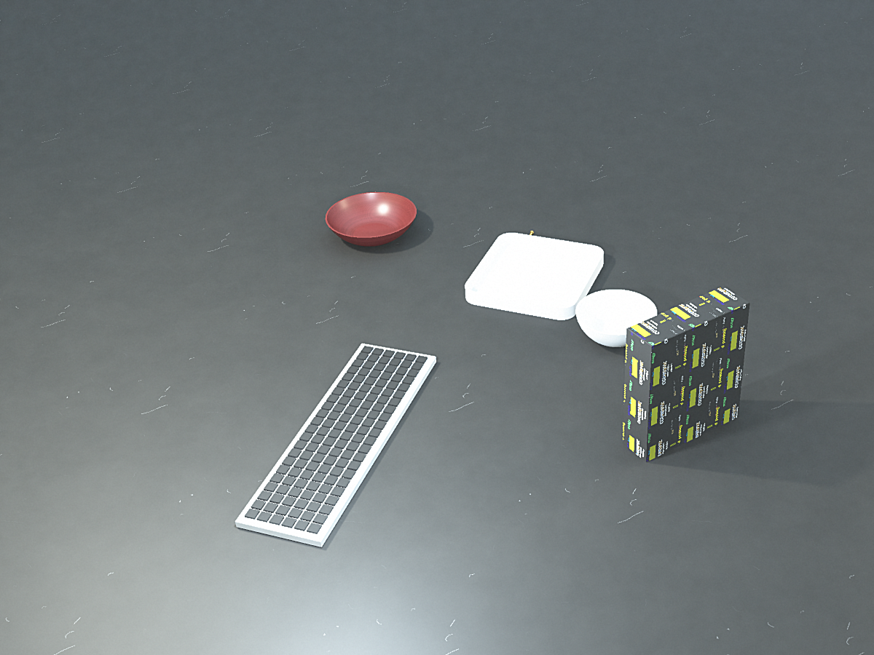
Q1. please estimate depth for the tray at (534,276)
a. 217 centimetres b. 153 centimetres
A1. a

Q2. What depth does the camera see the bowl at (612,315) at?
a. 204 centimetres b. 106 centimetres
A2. a

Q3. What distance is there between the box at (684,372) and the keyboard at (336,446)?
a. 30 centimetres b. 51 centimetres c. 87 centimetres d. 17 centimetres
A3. b

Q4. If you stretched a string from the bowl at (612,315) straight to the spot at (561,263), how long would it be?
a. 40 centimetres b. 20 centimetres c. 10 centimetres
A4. b

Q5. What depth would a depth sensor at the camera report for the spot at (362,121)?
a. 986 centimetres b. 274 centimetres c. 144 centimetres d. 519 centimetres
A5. b

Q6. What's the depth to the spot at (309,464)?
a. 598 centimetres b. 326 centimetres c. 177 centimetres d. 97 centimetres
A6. c

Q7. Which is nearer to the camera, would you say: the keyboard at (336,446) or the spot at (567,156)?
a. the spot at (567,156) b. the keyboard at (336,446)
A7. b

